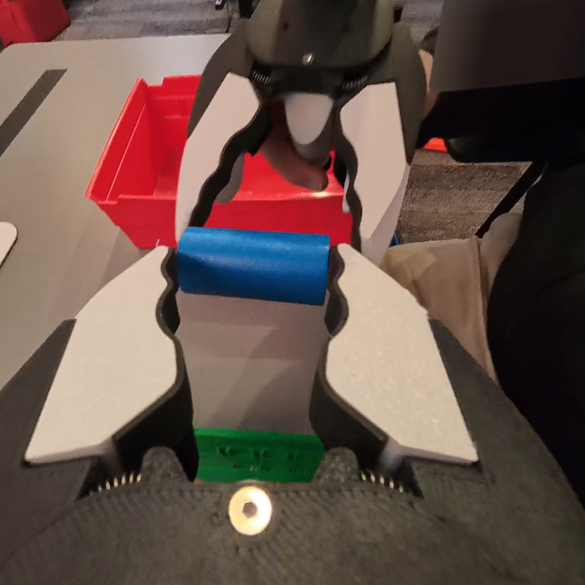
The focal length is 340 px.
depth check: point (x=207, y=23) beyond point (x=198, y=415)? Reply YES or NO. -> YES
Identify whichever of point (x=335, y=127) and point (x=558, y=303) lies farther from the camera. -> point (x=558, y=303)
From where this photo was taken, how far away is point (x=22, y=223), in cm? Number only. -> 41.7
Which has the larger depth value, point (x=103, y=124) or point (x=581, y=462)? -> point (x=103, y=124)
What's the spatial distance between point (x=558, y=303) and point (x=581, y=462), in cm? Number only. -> 10.9
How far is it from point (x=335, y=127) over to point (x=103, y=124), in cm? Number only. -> 53.4
